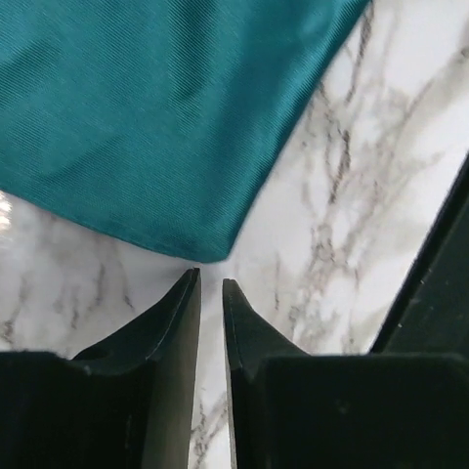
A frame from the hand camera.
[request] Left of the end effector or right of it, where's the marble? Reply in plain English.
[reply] The marble lies to the gripper's left.
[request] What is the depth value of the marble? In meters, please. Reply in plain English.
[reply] The distance between the lens and the marble is 0.129 m.
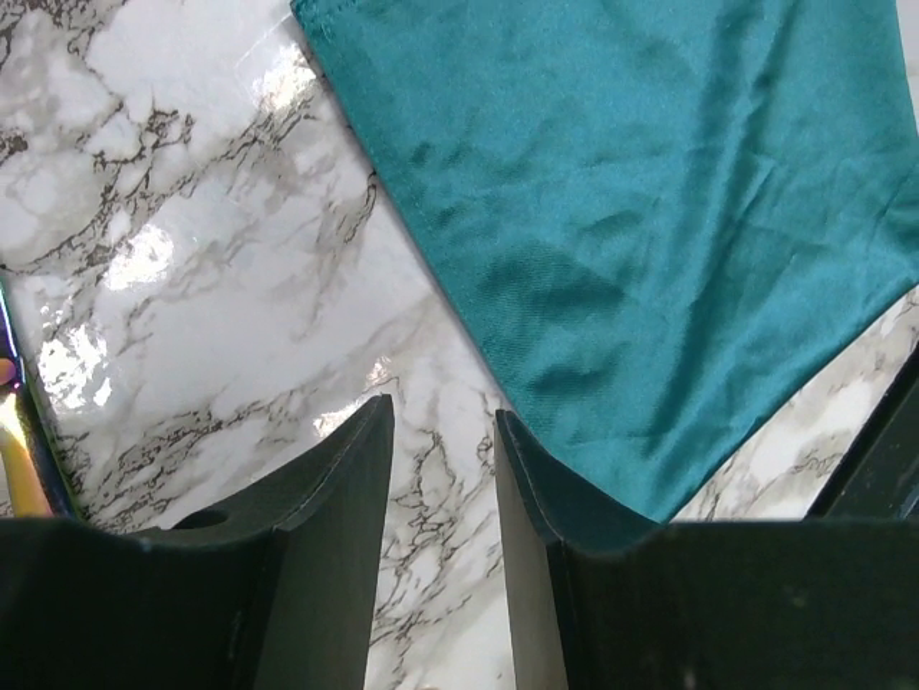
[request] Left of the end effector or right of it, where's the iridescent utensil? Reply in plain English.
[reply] The iridescent utensil lies to the gripper's left.
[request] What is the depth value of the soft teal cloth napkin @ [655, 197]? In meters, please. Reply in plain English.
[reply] The distance between the lens and the soft teal cloth napkin is 0.229 m.
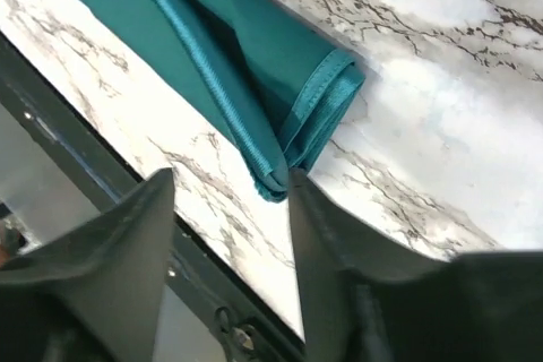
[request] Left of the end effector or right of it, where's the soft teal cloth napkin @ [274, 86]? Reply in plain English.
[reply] The soft teal cloth napkin lies to the gripper's right.
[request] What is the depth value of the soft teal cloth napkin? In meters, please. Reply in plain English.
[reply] The distance between the lens and the soft teal cloth napkin is 0.211 m.
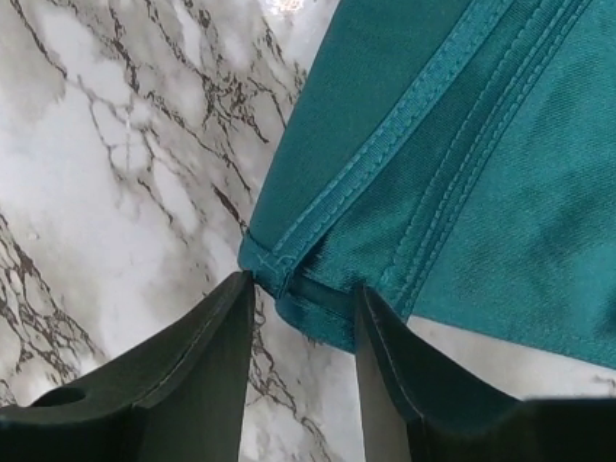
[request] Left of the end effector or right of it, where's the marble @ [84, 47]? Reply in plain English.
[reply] The marble @ [84, 47] lies to the gripper's left.
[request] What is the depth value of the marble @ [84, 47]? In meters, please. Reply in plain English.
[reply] The distance between the lens and the marble @ [84, 47] is 0.167 m.
